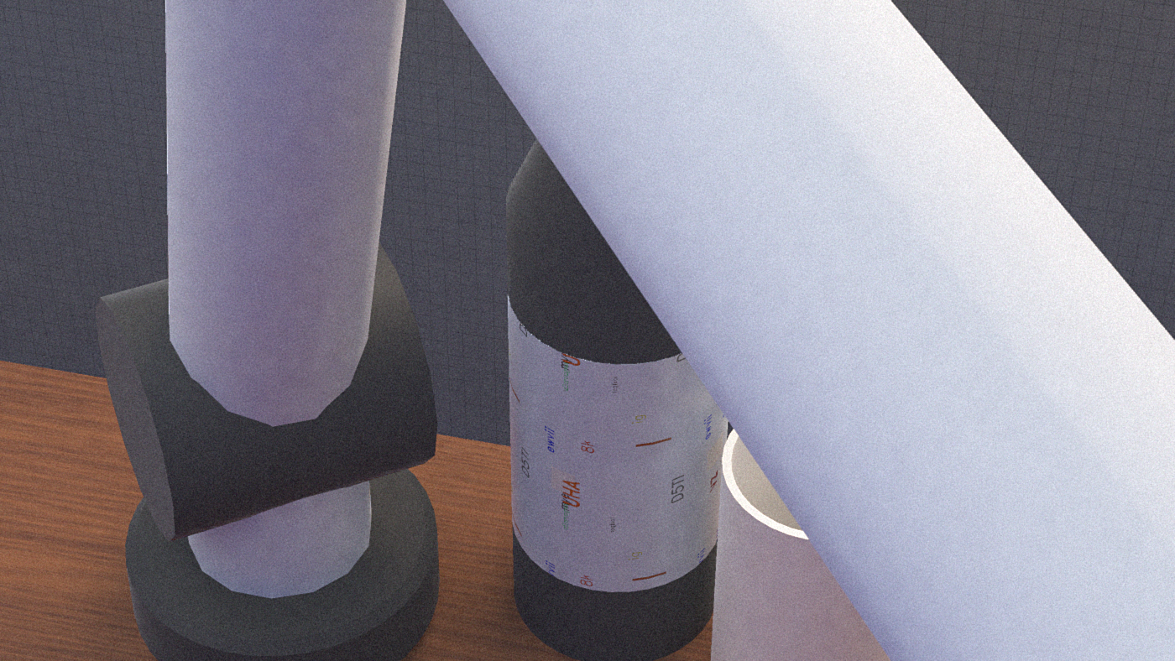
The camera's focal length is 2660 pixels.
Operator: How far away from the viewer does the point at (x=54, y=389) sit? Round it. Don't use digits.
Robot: one hundred seven centimetres
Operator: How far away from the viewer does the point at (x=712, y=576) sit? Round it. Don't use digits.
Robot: ninety-six centimetres
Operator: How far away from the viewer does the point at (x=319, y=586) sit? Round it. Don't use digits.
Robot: ninety-four centimetres
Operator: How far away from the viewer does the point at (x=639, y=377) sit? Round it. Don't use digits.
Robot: eighty-six centimetres
